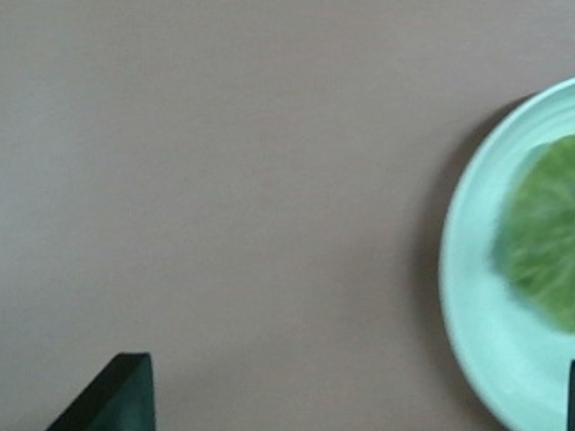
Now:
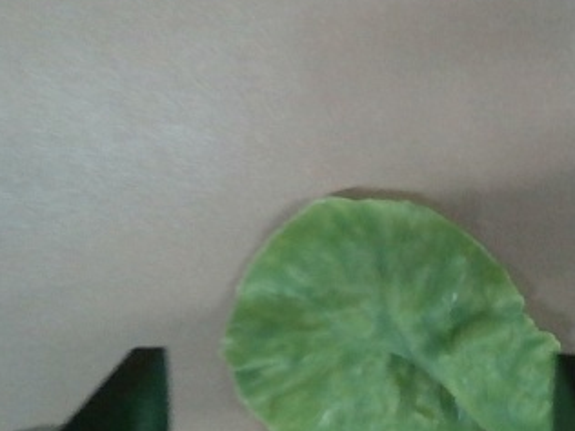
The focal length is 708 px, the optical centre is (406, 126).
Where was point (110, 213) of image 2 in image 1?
out of view
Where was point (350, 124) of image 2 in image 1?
out of view
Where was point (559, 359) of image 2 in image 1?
on the gripper
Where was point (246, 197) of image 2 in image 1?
out of view
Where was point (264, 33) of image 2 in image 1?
out of view
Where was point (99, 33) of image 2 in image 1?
out of view
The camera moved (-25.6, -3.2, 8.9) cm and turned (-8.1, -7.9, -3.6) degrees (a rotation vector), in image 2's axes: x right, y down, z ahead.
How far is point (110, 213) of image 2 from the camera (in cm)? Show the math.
Same point in image 1: out of view, so can't triangulate
Estimated depth: about 24.9 cm
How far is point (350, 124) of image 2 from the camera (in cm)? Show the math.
Same point in image 1: out of view, so can't triangulate
Estimated depth: about 25.1 cm
